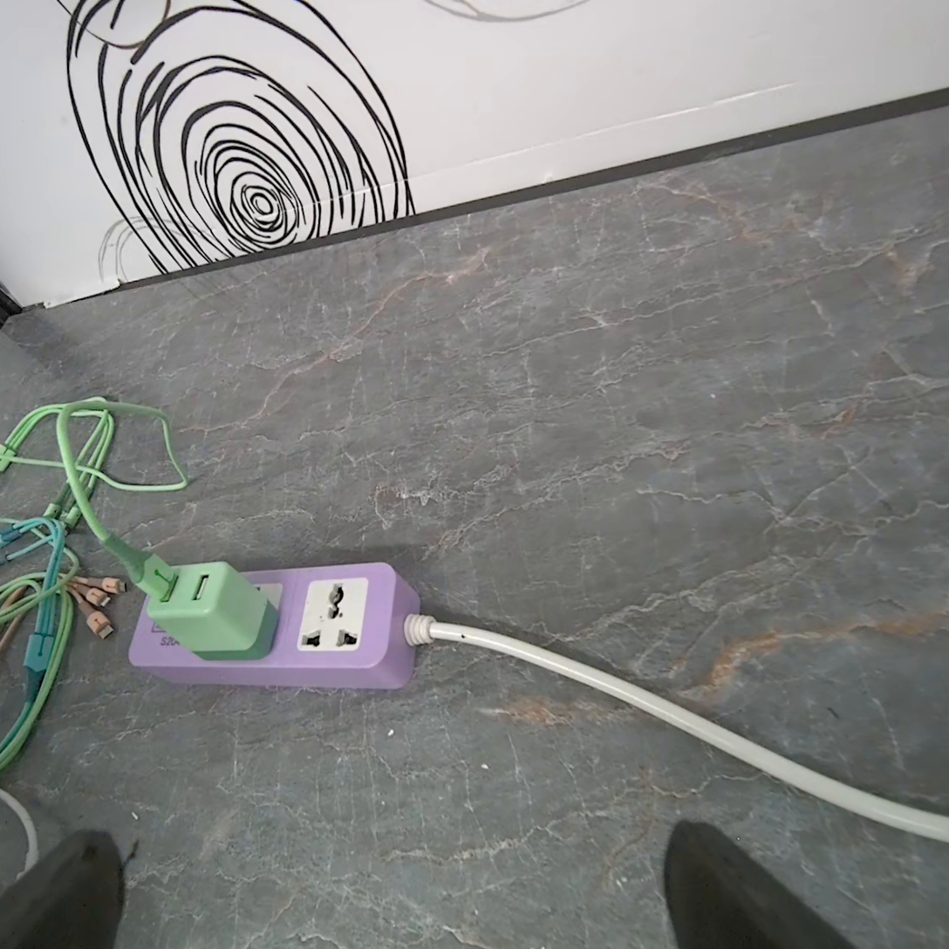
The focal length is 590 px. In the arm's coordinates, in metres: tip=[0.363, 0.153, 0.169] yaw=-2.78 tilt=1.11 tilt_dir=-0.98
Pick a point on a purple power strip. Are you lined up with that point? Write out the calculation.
Purple power strip: at (377, 666)
Spot straight below the gripper: (562, 899)
Gap right in the image: about -0.062 m
Gap up in the image: about 0.083 m
Image right, in the arm's axes = (cos(yaw), sin(yaw)) = (cos(-2.78), sin(-2.78)) = (-0.935, -0.354)
Image up, in the arm's axes = (-sin(yaw), cos(yaw)) = (0.354, -0.935)
Move = gap right * image right + gap up * image up = -0.062 * (-0.935, -0.354) + 0.083 * (0.354, -0.935) = (0.087, -0.056) m
New position = tip + move = (0.363, 0.153) + (0.087, -0.056) = (0.450, 0.097) m
Distance to move = sqrt(0.087^2 + (-0.056)^2) = 0.103 m
Lined up (within 0.02 m)? 0.103 >= 0.02, so no
